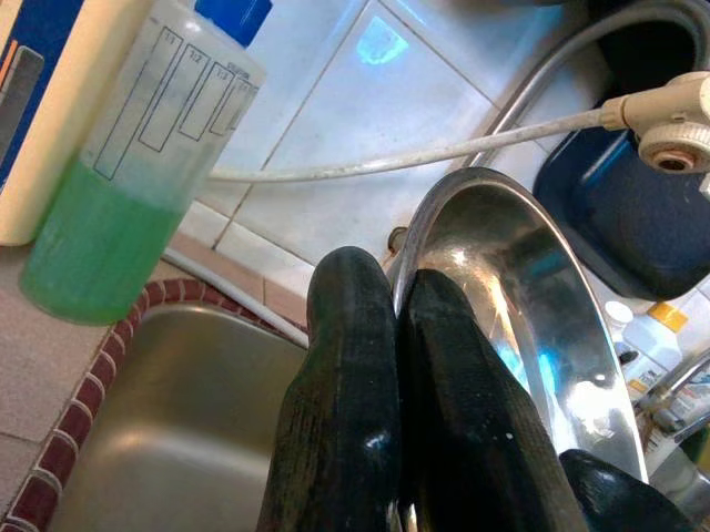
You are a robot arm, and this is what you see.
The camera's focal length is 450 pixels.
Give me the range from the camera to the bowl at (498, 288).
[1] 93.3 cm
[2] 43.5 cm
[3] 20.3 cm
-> [3] 20.3 cm
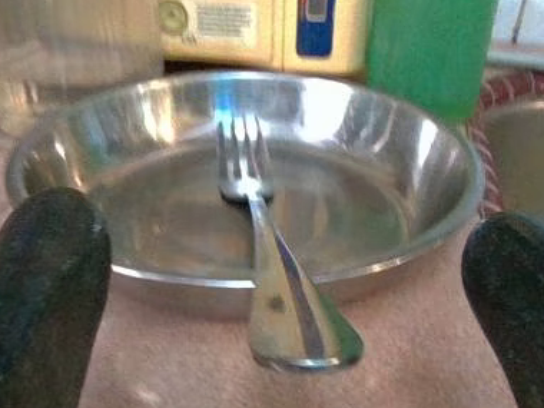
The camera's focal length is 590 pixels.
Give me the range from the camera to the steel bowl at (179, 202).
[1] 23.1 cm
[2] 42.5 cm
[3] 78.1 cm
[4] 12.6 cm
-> [1] 23.1 cm
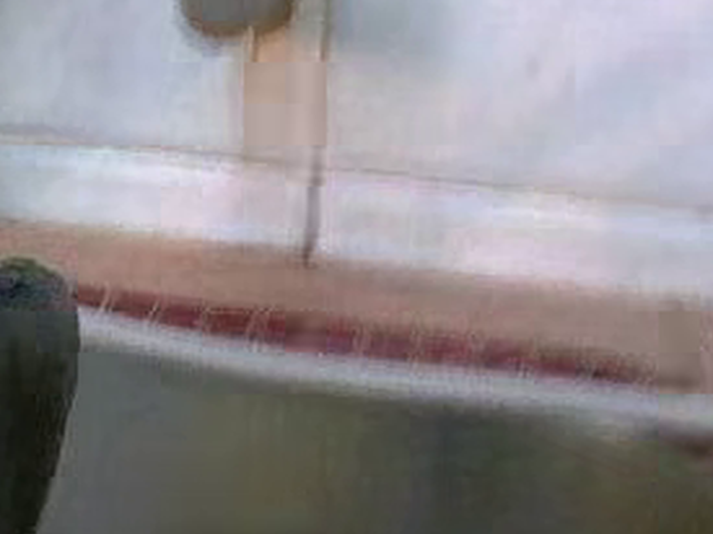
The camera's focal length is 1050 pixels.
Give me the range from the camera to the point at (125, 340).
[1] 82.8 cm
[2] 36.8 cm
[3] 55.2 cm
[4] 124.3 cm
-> [2] 36.8 cm
